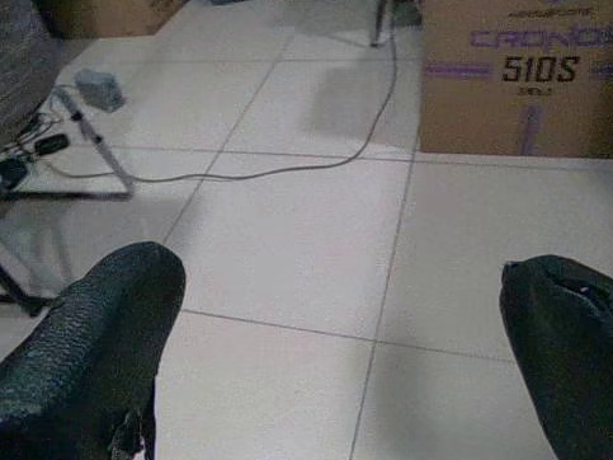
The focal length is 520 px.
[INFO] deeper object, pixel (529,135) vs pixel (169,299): Pixel (529,135)
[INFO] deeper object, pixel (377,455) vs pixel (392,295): Pixel (392,295)
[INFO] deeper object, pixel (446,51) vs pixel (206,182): Pixel (206,182)
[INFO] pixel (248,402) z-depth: 875 mm
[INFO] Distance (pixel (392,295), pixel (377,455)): 296 mm
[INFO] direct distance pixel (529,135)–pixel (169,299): 1184 mm
